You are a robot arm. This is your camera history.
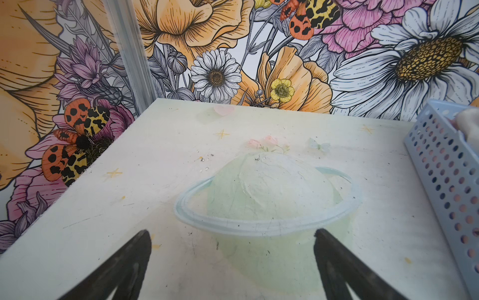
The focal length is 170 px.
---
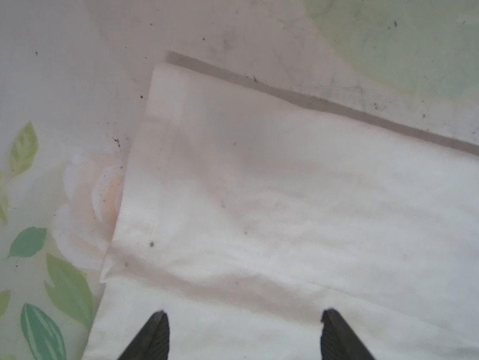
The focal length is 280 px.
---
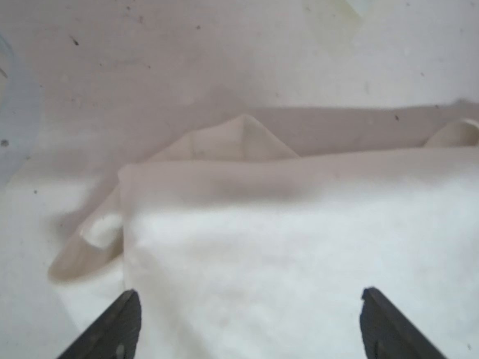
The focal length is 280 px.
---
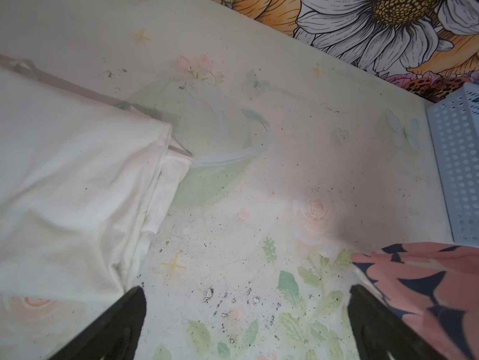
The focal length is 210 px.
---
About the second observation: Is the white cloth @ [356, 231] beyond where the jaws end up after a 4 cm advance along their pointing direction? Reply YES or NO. YES.
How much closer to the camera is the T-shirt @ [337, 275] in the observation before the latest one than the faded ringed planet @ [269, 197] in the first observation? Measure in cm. 9.9
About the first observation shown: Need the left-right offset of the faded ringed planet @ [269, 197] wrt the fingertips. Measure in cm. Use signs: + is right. 5.5
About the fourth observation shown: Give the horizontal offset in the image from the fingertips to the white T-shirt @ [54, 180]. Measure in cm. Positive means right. -21.8
